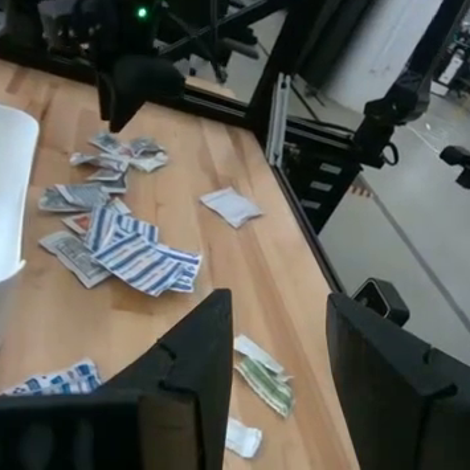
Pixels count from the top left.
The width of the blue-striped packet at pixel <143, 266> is 6 cm.
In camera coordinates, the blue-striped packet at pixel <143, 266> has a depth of 36 cm.
